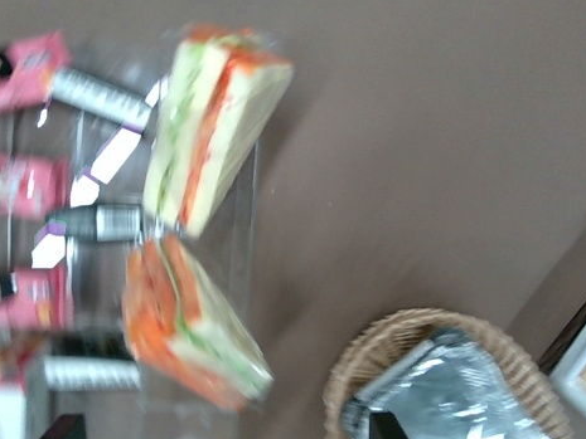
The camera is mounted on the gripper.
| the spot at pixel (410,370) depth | 20 inches. |
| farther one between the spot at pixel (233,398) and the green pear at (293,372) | Not in view. |
